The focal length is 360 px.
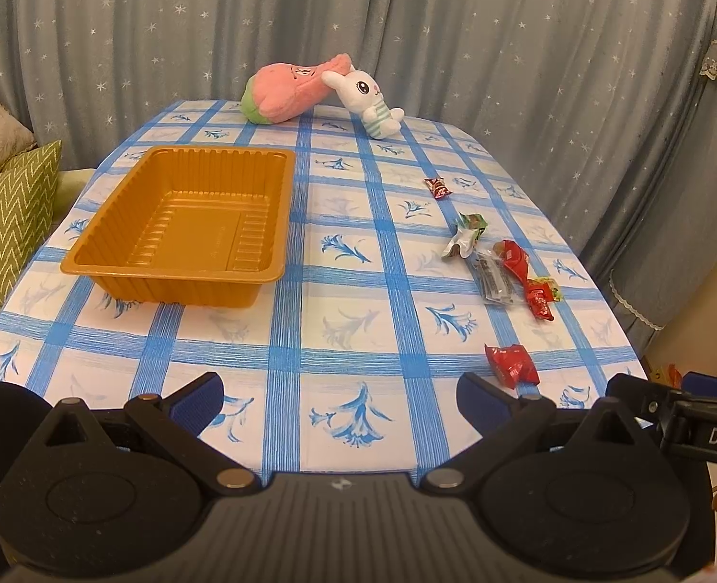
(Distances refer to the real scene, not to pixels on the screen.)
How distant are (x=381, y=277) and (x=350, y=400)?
161 millimetres

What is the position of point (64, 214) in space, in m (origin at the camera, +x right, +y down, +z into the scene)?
(-0.903, -0.238, 0.811)

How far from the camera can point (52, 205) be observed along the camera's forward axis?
2.404 ft

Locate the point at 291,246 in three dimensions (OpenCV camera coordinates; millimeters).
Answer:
(-79, -53, 414)

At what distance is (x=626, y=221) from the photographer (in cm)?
118.4

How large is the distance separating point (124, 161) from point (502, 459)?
668mm

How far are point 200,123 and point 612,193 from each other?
1353 millimetres

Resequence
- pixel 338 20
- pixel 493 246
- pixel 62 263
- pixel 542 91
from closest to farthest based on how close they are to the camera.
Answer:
pixel 62 263
pixel 493 246
pixel 338 20
pixel 542 91

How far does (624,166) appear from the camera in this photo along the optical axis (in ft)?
3.223

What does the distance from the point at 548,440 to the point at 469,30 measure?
106.1 cm

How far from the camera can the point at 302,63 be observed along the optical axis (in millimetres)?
865

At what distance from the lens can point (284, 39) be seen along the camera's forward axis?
2.592ft

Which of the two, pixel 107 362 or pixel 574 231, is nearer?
pixel 107 362

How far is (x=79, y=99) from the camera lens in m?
0.734

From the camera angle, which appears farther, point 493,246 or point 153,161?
point 493,246

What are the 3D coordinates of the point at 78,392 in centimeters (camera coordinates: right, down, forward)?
(-24.0, 8.8, 22.9)

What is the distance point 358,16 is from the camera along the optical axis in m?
0.682

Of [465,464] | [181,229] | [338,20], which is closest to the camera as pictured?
[465,464]

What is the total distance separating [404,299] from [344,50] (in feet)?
2.337

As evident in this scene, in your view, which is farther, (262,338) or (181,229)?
(181,229)

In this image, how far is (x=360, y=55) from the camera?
78.1 cm

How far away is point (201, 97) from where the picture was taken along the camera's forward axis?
0.808 meters

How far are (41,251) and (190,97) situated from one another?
69.1 centimetres
